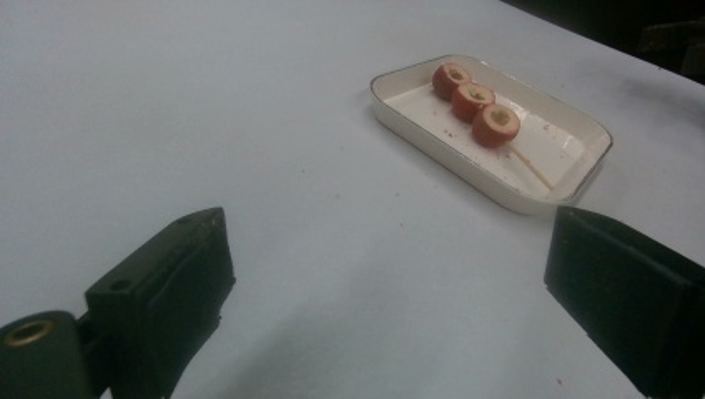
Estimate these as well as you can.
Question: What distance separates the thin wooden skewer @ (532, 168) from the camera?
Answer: Approximately 242 mm.

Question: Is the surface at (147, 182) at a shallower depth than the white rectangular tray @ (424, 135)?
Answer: Yes.

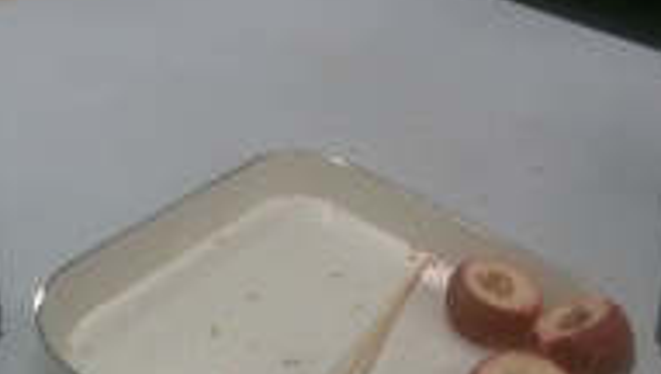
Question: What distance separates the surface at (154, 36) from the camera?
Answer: Approximately 418 mm.

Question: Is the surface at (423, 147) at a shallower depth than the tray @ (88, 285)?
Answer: No.

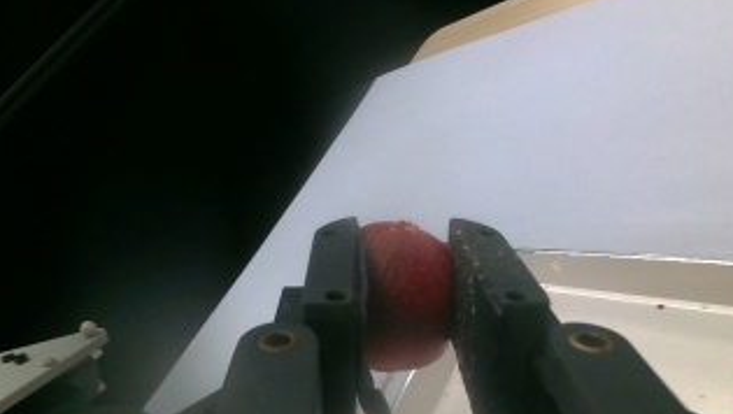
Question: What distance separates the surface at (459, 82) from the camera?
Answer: Approximately 444 mm.

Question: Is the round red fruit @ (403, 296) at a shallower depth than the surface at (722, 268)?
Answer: Yes.

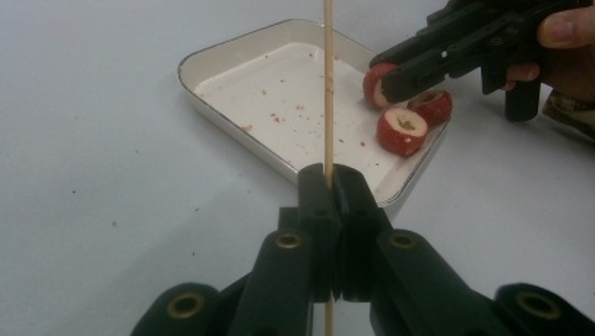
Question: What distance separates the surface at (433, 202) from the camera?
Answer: Approximately 189 mm.

